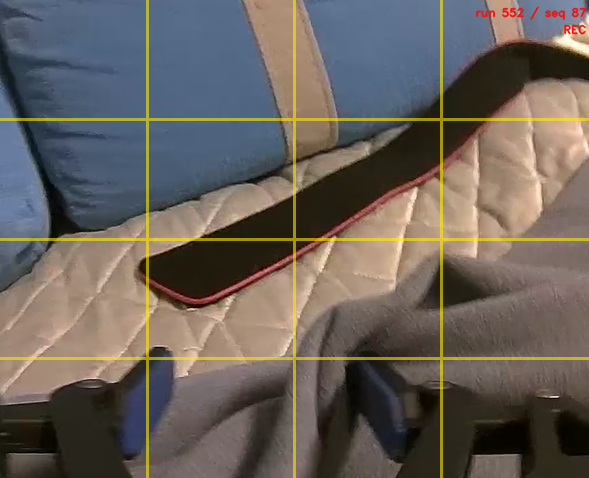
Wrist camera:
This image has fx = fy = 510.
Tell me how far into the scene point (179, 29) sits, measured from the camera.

32.2 cm

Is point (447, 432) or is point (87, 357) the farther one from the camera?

point (87, 357)

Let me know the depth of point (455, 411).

9.3 cm

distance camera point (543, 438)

7.5 cm

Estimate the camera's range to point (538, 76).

40.3 cm

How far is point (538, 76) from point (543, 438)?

41.4 cm

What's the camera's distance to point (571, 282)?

15.2 cm

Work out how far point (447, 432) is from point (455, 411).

1.1 cm

